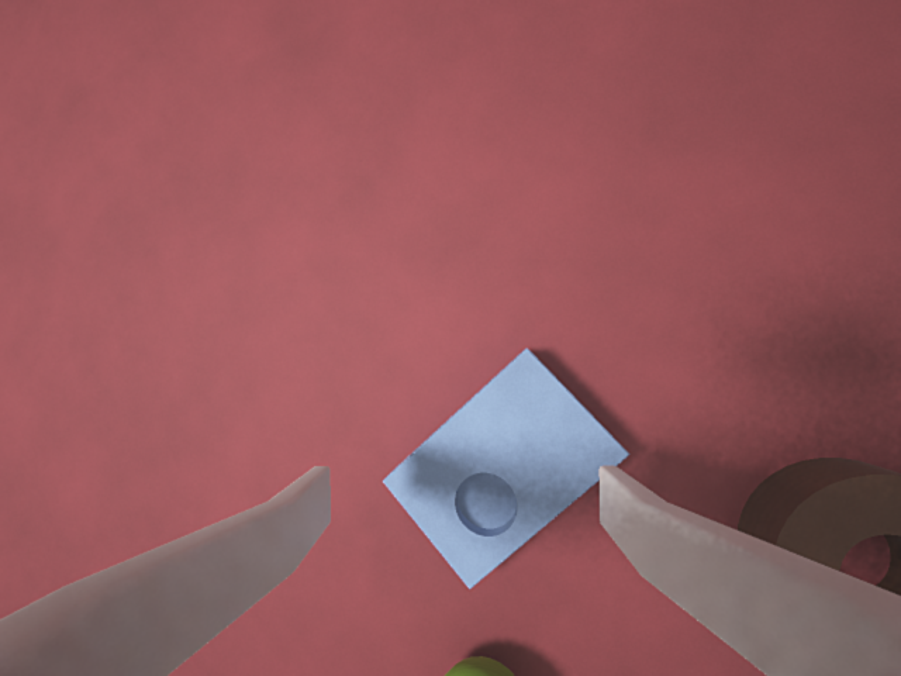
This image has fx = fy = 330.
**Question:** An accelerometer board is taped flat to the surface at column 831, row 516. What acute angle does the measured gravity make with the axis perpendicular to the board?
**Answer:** 0°

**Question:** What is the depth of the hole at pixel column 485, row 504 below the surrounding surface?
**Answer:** 0.6 cm

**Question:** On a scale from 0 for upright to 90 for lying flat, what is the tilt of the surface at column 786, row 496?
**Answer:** 0°

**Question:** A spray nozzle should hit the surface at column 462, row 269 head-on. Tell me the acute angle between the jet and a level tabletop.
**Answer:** 90°

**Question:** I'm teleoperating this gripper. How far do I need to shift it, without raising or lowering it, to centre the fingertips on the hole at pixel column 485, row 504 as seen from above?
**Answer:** 1.6 cm

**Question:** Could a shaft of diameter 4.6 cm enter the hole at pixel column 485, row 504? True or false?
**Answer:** False

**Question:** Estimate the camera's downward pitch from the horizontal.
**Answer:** 80°

